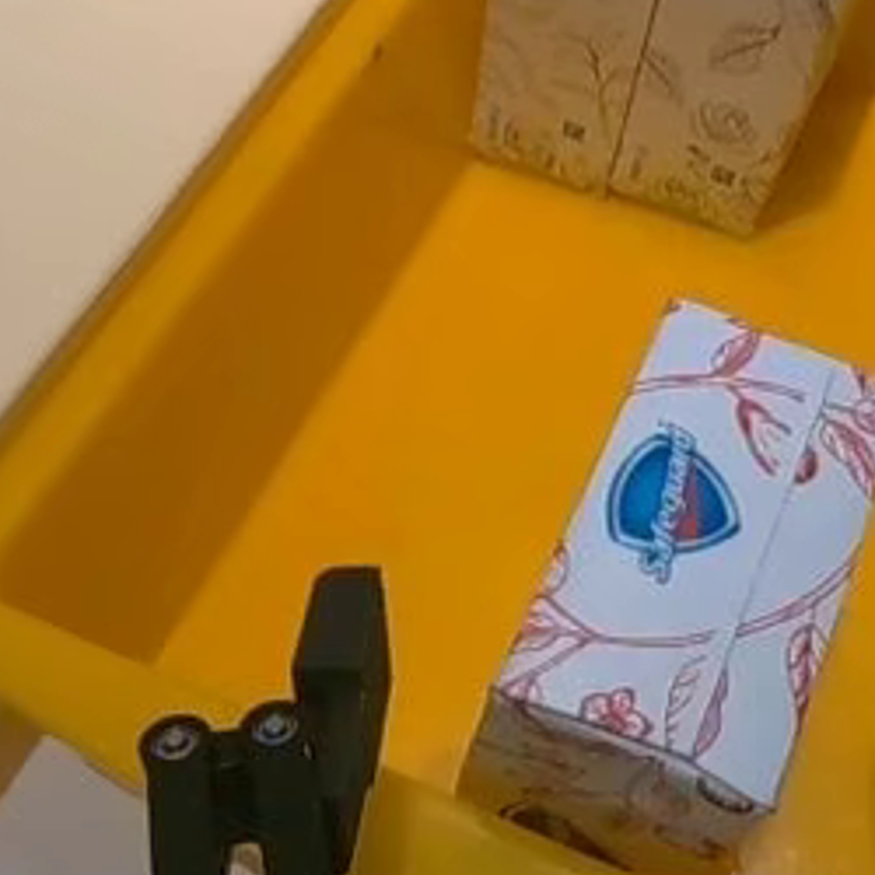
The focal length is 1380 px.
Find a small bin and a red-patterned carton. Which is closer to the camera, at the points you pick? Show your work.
Small bin: at (369, 341), depth ≈ 30.5 cm
Red-patterned carton: at (649, 698), depth ≈ 15.6 cm
Depths: 15.6 < 30.5
Closer: red-patterned carton
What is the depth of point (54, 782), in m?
0.252
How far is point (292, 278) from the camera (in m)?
0.262
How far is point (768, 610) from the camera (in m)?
0.164
